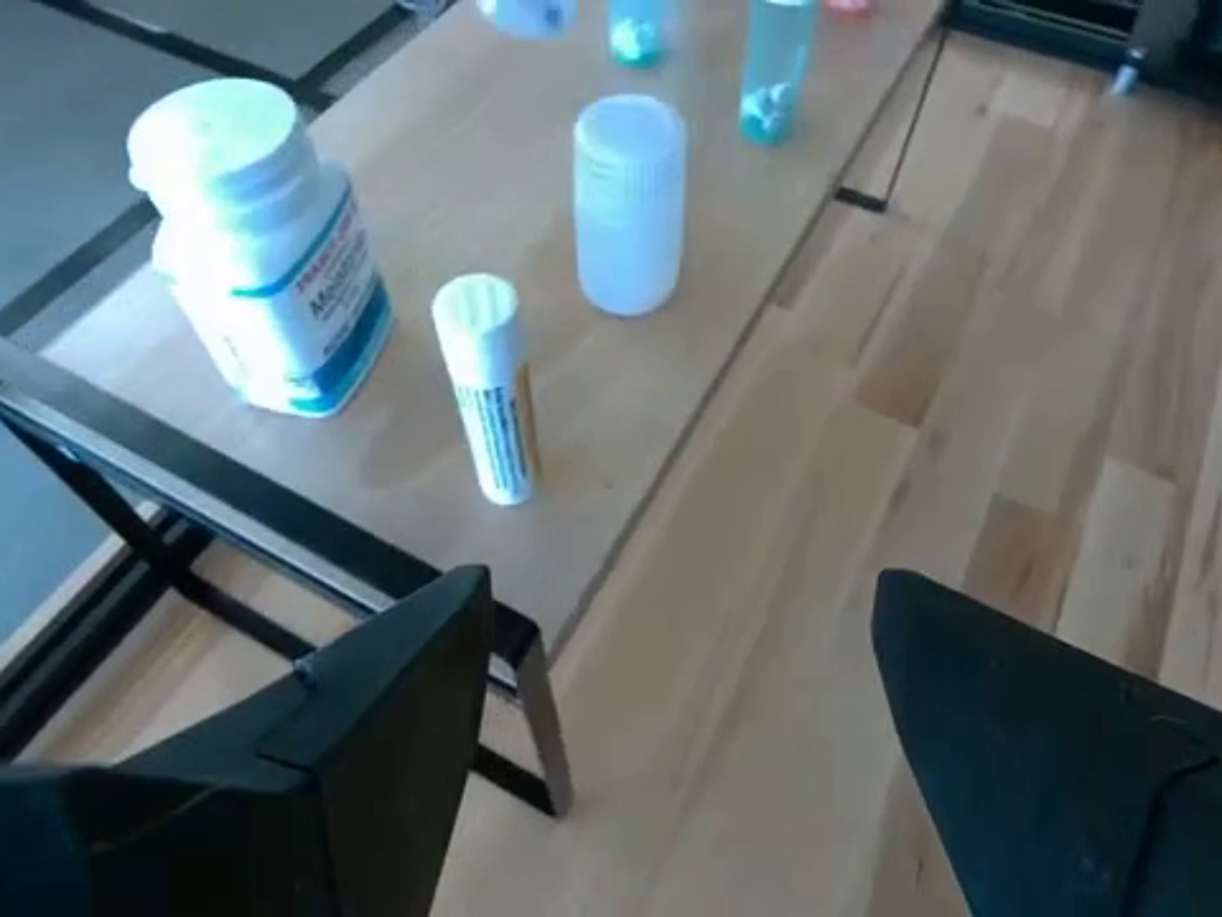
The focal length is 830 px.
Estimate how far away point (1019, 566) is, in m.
0.382
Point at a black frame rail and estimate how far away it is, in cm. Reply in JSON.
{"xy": [100, 444], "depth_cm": 20.7}
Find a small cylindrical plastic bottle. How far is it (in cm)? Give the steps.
Pixel: (775, 100)
Edge pixels: (743, 66), (804, 74)
Span in the image = sqrt((804 - 743)^2 + (74 - 66)^2) = 62 px
True span ≈ 2.2 cm
Depth = focal length * true span / span in the image = 830 * 2.2 / 62 = 29.5 cm
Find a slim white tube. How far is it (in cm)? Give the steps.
Pixel: (474, 304)
Edge pixels: (458, 395), (528, 384)
Span in the image = sqrt((528 - 458)^2 + (395 - 384)^2) = 71 px
True span ≈ 1.6 cm
Depth = focal length * true span / span in the image = 830 * 1.6 / 71 = 18.7 cm
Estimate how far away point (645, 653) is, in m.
0.364
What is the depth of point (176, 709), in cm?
34.6
